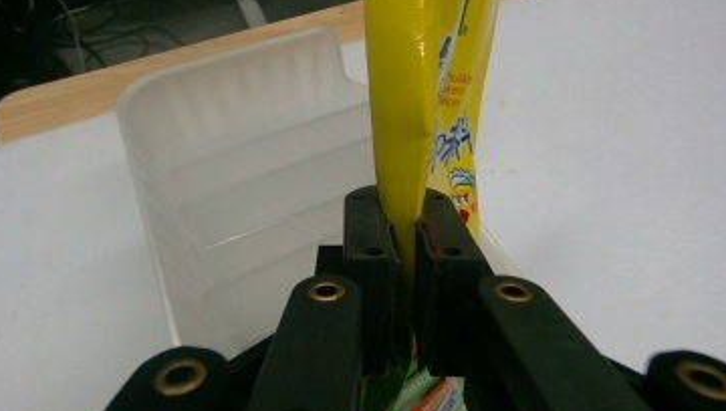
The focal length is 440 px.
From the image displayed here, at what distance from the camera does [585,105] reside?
34.3 cm

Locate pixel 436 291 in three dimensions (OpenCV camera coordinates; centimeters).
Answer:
(1.3, 1.5, 8.0)

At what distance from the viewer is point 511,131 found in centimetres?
32.6

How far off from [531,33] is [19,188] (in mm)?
429

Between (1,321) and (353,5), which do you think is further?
(353,5)

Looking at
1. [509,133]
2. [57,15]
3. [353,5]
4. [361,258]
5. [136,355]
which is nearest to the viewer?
[361,258]

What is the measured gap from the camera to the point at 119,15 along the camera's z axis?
1.494 metres

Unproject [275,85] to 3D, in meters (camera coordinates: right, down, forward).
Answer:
(-0.052, -0.071, 0.258)

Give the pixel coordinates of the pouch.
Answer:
(418,85)

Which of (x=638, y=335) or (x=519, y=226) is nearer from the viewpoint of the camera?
(x=638, y=335)

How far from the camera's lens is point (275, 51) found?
24.3cm

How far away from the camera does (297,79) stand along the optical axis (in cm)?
26.2

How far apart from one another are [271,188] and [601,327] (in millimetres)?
194

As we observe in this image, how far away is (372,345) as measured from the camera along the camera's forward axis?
0.080 metres

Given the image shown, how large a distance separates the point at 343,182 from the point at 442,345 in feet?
0.515

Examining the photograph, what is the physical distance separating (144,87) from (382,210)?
180 mm

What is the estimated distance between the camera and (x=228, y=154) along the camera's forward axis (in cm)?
23.2

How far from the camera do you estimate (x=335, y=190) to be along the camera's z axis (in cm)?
23.1
